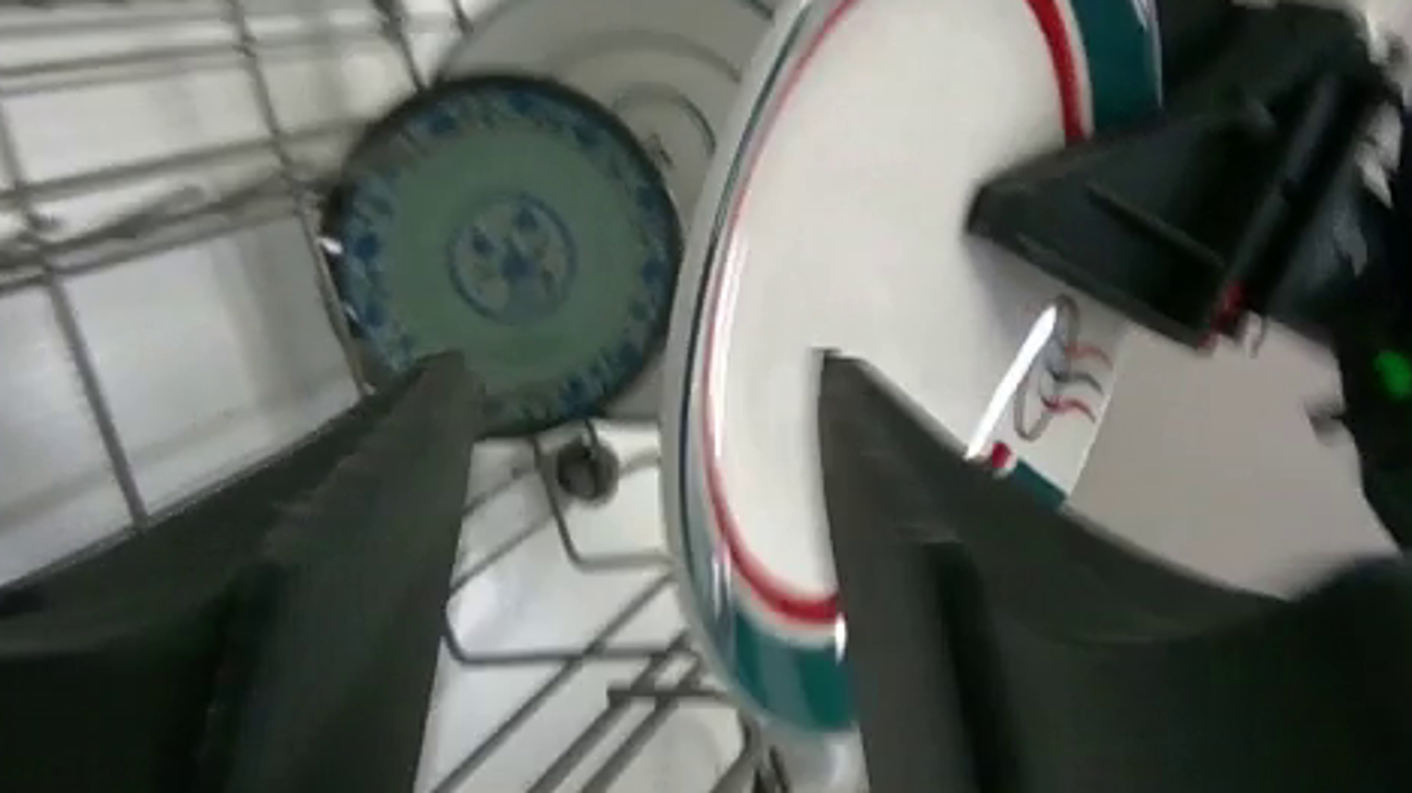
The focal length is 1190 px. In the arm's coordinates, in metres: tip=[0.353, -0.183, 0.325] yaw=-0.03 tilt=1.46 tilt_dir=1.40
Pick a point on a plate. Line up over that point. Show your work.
Plate: at (969, 28)
Going straight down, the gripper lands: left of the image
Offset right in the image ≈ 0.104 m
Offset up in the image ≈ 0.117 m
Image right, in the arm's axes = (cos(yaw), sin(yaw)) = (cos(-0.03), sin(-0.03)) = (1.000, -0.030)
Image up, in the arm's axes = (-sin(yaw), cos(yaw)) = (0.030, 1.000)
Move = offset right · image right + offset up · image up = 0.104 · (1.000, -0.030) + 0.117 · (0.030, 1.000) = (0.108, 0.114) m
New position = tip + move = (0.353, -0.183) + (0.108, 0.114) = (0.461, -0.069) m
Length of the move = √(0.108² + 0.114²) = 0.157 m
Lined up already (within 0.02 m)? 0.157 ≥ 0.02, so no
